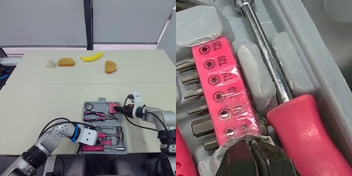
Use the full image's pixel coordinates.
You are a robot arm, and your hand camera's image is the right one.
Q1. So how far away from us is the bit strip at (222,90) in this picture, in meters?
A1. 0.114 meters

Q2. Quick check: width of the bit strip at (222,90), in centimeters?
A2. 1.6 centimeters

